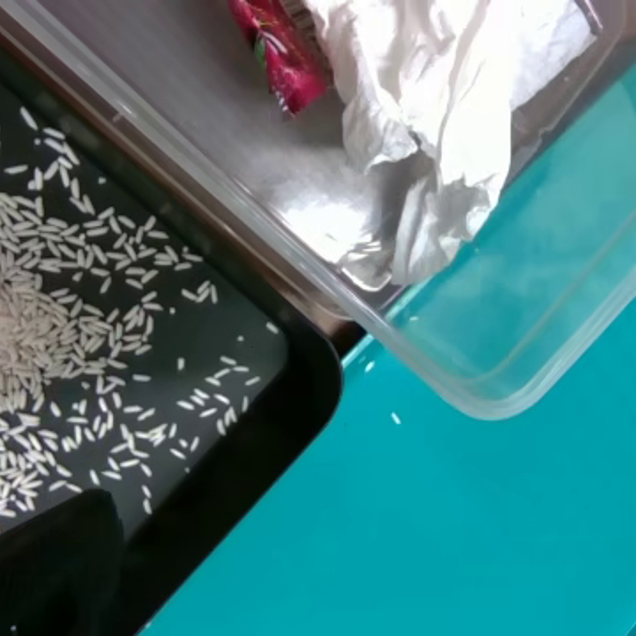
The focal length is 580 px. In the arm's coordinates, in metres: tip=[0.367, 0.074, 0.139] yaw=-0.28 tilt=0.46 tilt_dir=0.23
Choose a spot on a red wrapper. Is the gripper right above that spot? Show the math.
Red wrapper: pixel (295, 73)
Spot straight below the gripper: (243, 322)
Error right in the picture ≈ 0.009 m
Error up in the picture ≈ 0.085 m
Picture right, in the arm's axes = (cos(yaw), sin(yaw)) = (cos(-0.28), sin(-0.28)) = (0.961, -0.276)
Picture up, in the arm's axes = (-sin(yaw), cos(yaw)) = (0.276, 0.961)
Move = error right × picture right + error up × picture up = 0.009 × (0.961, -0.276) + 0.085 × (0.276, 0.961) = (0.032, 0.079) m
Target = tip + move = (0.367, 0.074) + (0.032, 0.079) = (0.399, 0.153) m
Length of the move = √(0.032² + 0.079²) = 0.085 m
Lined up (within 0.02 m)? 0.085 ≥ 0.02, so no
